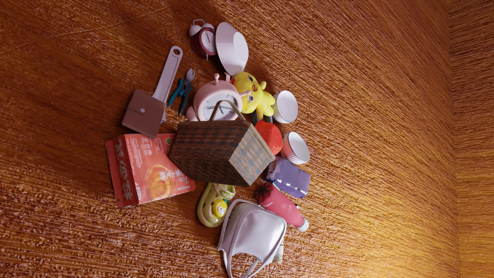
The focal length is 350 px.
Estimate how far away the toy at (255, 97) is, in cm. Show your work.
Edge pixels: (244, 71), (260, 119)
Actual size parallel to the image plane ≈ 16.1 cm
Size in the image = √((260 − 244)² + (119 − 71)²) = 51 px
Depth = focal length × actual size / size in the image = 350 × 16.1 / 51 = 110.5 cm
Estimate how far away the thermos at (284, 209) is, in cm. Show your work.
Edge pixels: (258, 186), (305, 230)
Actual size parallel to the image plane ≈ 21.1 cm
Size in the image = √((305 − 258)² + (230 − 186)²) = 64 px
Depth = focal length × actual size / size in the image = 350 × 21.1 / 64 = 115.4 cm
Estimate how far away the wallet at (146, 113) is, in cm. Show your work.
Edge pixels: (152, 96), (136, 131)
Actual size parallel to the image plane ≈ 9.3 cm
Size in the image = √((152 − 136)² + (131 − 96)²) = 38 px
Depth = focal length × actual size / size in the image = 350 × 9.3 / 38 = 85.7 cm
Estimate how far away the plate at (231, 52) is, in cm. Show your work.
Edge pixels: (221, 22), (241, 71)
Actual size parallel to the image plane ≈ 16.7 cm
Size in the image = √((241 − 221)² + (71 − 22)²) = 53 px
Depth = focal length × actual size / size in the image = 350 × 16.7 / 53 = 110.3 cm
